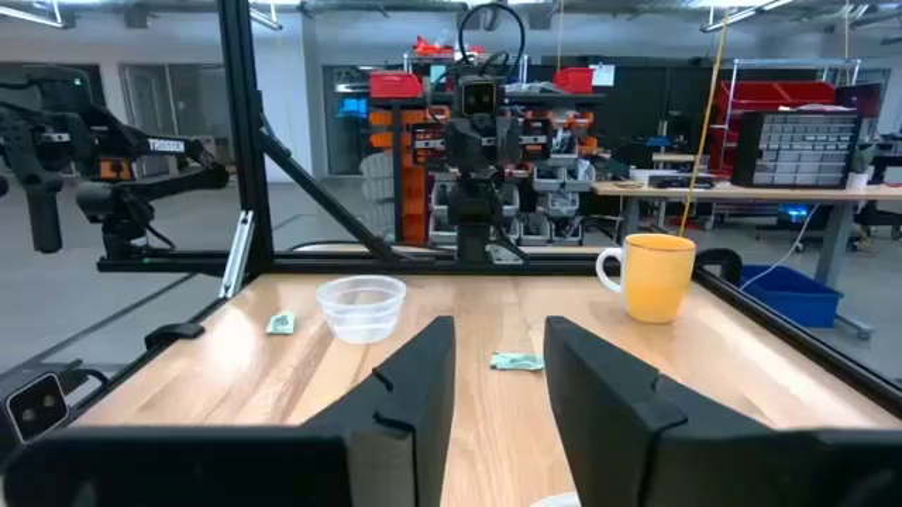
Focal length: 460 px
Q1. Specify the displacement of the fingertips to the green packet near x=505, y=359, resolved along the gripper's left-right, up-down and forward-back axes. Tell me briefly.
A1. I'd say 1.7 in to the right, 8.6 in down and 12.6 in forward.

